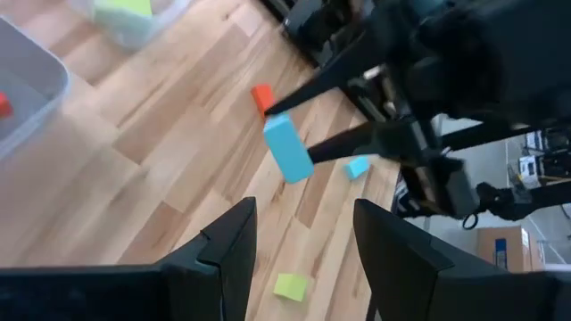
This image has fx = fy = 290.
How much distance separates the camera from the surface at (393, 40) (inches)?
Around 6.9 inches.
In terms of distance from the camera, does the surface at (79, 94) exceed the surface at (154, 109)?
nope
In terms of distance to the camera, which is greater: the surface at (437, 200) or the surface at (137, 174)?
It's the surface at (137, 174).
